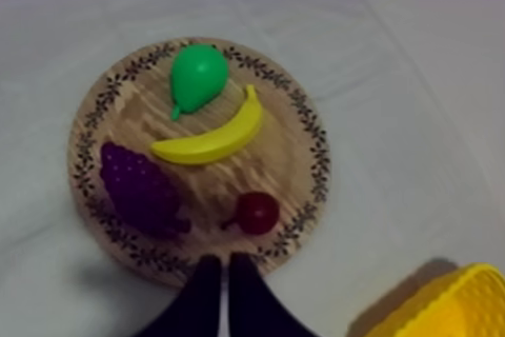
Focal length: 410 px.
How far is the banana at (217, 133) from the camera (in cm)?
47.2
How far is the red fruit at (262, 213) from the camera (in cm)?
43.7
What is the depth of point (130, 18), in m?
0.490
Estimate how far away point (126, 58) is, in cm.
46.6
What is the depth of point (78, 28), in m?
0.472
